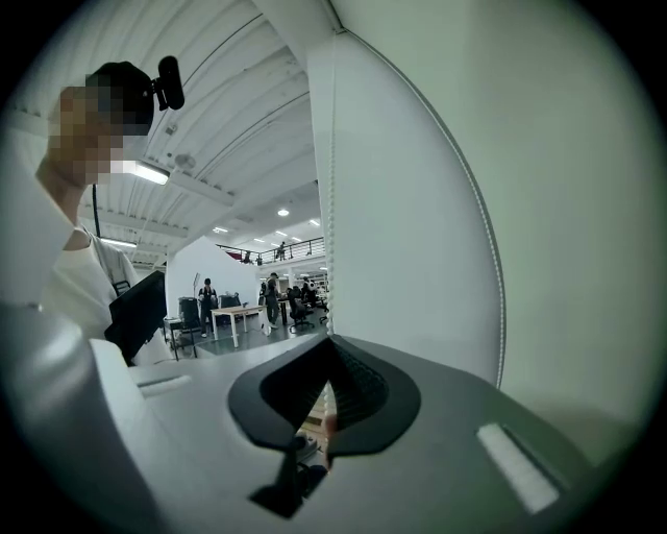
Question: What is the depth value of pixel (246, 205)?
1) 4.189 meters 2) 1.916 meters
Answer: 2) 1.916 meters

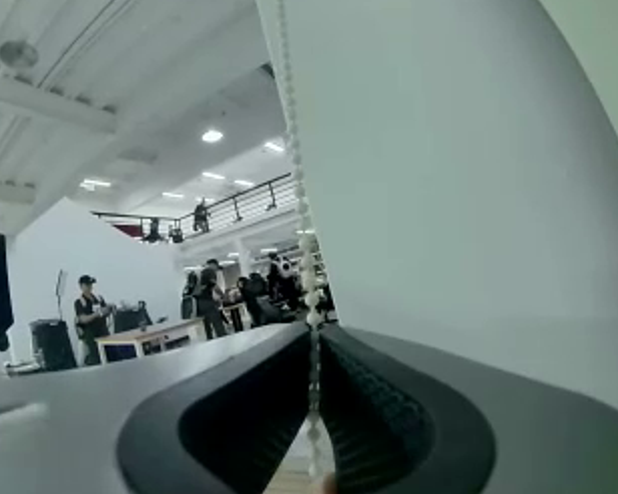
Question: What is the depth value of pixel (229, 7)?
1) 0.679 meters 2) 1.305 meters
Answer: 2) 1.305 meters

